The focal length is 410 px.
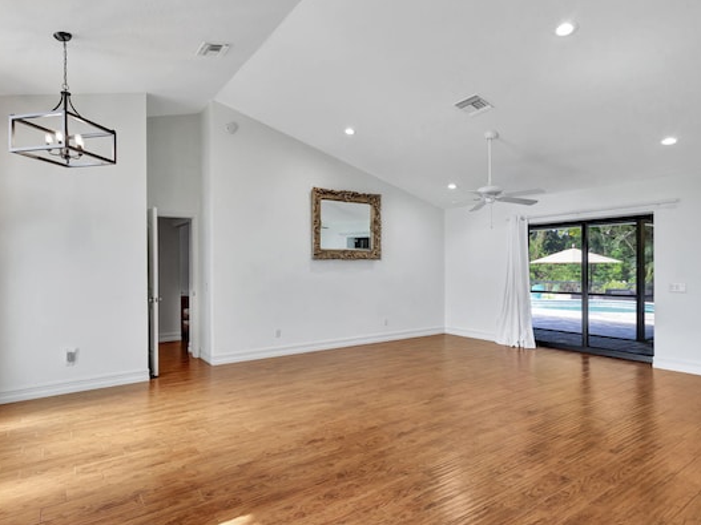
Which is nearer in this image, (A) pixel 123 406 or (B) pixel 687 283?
(A) pixel 123 406

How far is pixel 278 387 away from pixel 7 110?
13.5 ft

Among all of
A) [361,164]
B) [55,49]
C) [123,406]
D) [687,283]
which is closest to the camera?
[55,49]

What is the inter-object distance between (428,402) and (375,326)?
10.6ft

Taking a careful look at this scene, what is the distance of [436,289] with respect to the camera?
860 centimetres

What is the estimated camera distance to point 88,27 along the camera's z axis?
10.3 ft

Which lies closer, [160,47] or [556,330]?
[160,47]

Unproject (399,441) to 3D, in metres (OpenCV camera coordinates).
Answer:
(0.39, 1.44, 3.38)

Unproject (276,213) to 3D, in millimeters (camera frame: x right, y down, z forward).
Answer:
(-1170, -768, 6372)

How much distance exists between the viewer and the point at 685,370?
575 centimetres

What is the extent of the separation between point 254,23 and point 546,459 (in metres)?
4.34

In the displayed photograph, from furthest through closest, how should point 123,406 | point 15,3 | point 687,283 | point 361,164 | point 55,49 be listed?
point 361,164
point 687,283
point 123,406
point 55,49
point 15,3

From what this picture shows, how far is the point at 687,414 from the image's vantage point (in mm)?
4160

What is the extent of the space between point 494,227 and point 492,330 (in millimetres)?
1904

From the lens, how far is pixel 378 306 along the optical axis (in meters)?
7.62

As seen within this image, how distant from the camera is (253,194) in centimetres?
614

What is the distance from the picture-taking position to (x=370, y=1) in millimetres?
3596

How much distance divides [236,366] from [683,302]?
608 cm

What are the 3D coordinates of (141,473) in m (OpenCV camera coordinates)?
(-1.44, 1.45, 2.77)

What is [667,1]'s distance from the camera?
317cm

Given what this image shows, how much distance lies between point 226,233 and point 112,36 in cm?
292

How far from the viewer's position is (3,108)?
13.2 feet

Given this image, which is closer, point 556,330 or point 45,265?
point 45,265
